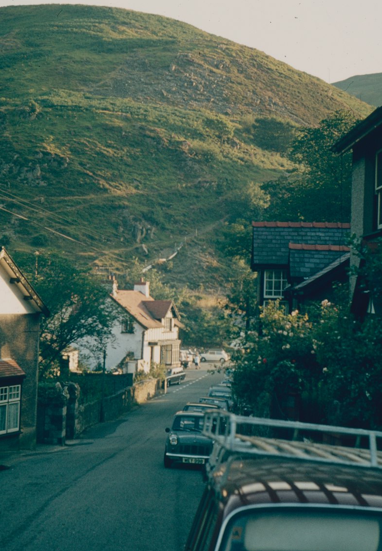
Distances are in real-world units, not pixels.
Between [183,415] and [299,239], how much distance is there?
10.3 m

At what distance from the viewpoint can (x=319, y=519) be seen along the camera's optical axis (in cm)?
311

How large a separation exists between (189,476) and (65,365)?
24.7 metres

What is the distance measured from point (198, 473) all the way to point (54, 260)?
25.1 meters

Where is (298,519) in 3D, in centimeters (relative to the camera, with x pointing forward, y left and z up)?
(311, -47, -107)

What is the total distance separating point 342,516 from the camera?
3101 mm

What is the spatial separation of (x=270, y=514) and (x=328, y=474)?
523mm

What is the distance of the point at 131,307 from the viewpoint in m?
63.5

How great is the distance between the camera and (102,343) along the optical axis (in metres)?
42.3

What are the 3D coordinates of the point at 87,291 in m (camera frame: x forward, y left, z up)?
(41.59, 6.13, -0.93)

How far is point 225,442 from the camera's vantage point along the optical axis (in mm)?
3348

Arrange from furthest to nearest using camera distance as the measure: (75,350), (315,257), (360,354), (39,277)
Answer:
(75,350) > (39,277) > (315,257) > (360,354)

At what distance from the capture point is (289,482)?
3.33 metres

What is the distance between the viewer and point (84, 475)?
17471mm

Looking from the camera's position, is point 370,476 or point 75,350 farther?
point 75,350

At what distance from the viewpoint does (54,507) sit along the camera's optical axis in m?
13.0

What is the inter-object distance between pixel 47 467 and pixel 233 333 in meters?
6.90

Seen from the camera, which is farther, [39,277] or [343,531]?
[39,277]

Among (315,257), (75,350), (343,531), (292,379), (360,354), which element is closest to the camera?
(343,531)

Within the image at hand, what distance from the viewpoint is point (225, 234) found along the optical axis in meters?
48.7

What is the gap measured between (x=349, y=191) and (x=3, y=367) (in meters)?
27.0

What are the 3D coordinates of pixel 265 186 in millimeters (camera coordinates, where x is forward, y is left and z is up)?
(51473, -5503, 6583)

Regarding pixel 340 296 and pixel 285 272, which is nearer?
pixel 340 296
